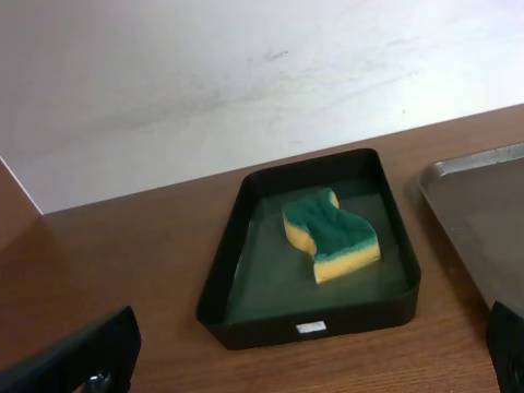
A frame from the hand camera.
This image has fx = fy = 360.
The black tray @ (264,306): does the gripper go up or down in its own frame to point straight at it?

down

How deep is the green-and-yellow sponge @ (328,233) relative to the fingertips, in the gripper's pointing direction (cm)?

23.5cm

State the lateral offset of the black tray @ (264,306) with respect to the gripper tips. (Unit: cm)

left 4.8cm

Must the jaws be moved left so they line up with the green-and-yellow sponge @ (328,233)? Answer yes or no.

no

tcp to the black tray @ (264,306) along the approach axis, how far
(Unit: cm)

18.2cm

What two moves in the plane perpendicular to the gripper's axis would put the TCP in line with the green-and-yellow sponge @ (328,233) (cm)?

right 1.2cm and down 11.7cm

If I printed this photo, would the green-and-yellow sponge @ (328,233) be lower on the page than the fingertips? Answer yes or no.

no

